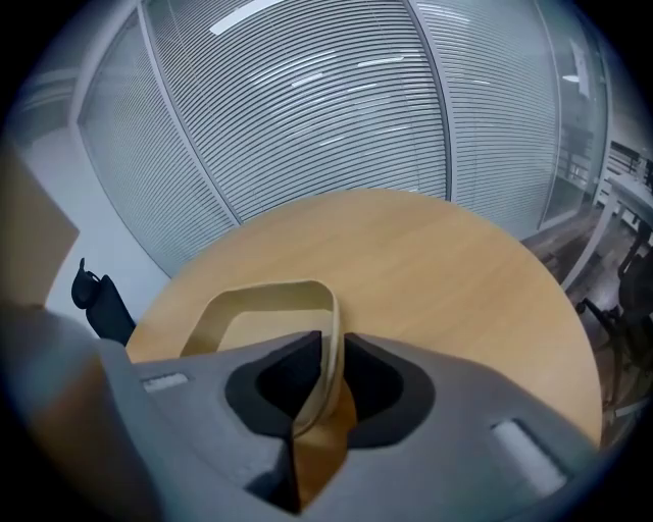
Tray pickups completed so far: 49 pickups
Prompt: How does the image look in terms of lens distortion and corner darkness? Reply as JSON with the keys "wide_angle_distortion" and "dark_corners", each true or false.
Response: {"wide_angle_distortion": true, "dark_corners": true}

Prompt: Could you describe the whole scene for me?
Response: A grey gripper with black fingertips is holding the rim of a beige tray or open box over a light wooden table with a curved edge. Behind the table are glass partitions with pale horizontal blinds. Dark chairs and part of another table can be seen off to the sides.

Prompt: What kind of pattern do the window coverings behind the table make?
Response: Thin horizontal stripes

Prompt: Need to know if the spot at pixel (420, 231) is further from the camera than the container near (259, 297).
Response: Yes.

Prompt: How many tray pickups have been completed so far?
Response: So far, 49 pickups have been completed.

Prompt: How do the spot at pixel (201, 190) and the tabletop near (438, 266) compare, which is closer to the camera?
Response: The tabletop near (438, 266).

Prompt: Is it more than 6.9 cm from the camera to the spot at pixel (398, 315)?
Response: Yes.

Prompt: Now find how far the tabletop near (438, 266) is from the spot at pixel (216, 231). [centimeters] A rough figure will do.
Response: 108 cm.

